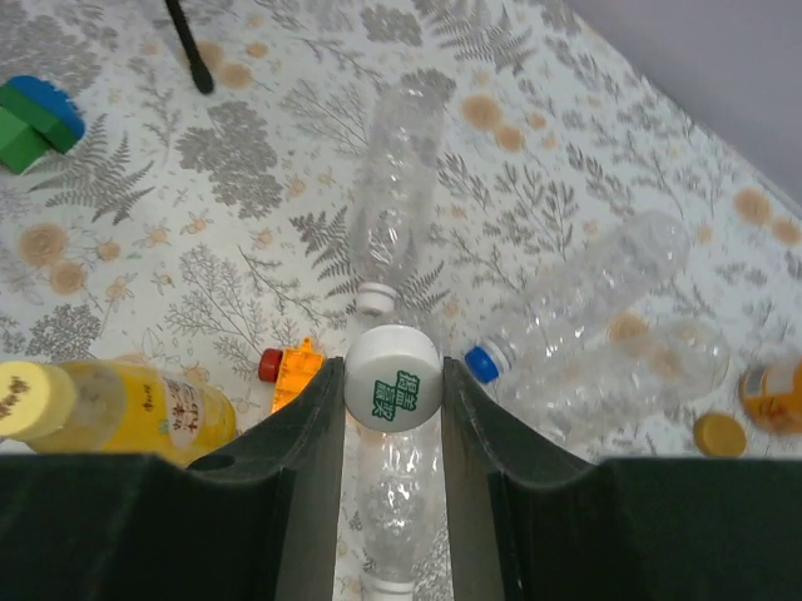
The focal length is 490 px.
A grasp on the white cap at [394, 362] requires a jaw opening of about 26 mm.
